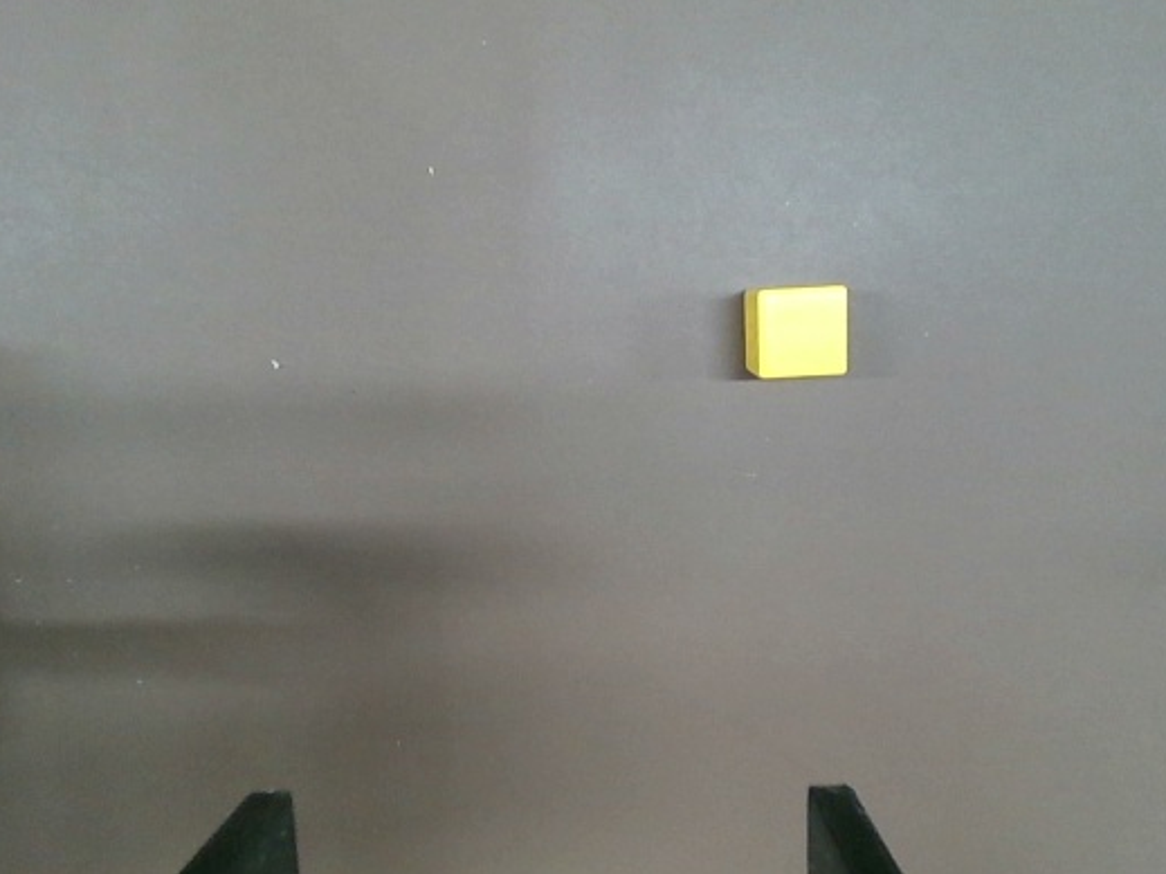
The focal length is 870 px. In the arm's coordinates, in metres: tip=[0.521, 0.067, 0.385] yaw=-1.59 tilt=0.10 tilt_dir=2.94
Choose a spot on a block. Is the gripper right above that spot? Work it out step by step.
Block: at (796, 333)
Going straight down, the gripper lands at: (597, 449)
Gap right in the picture ≈ 0.112 m
Gap up in the picture ≈ 0.073 m
Picture right, in the arm's axes = (cos(yaw), sin(yaw)) = (cos(-1.59), sin(-1.59)) = (-0.019, -1.000)
Picture up, in the arm's axes = (-sin(yaw), cos(yaw)) = (1.000, -0.019)
Move = gap right × picture right + gap up × picture up = 0.112 × (-0.019, -1.000) + 0.073 × (1.000, -0.019) = (0.071, -0.113) m
New position = tip + move = (0.521, 0.067) + (0.071, -0.113) = (0.592, -0.046) m
Length of the move = √(0.071² + (-0.113)²) = 0.133 m
Lined up (within 0.02 m)? 0.133 ≥ 0.02, so no
